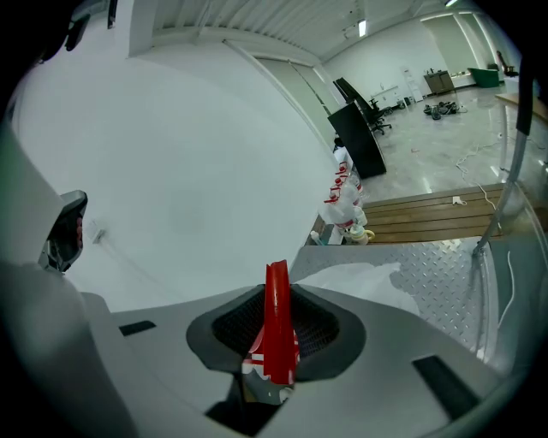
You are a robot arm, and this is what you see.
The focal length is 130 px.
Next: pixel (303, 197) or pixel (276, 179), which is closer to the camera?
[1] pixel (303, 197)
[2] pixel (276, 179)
[2] pixel (276, 179)
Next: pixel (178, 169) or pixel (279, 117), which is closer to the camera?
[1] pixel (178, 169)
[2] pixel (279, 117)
[1] pixel (178, 169)
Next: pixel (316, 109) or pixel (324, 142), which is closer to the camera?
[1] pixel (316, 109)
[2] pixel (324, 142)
[2] pixel (324, 142)
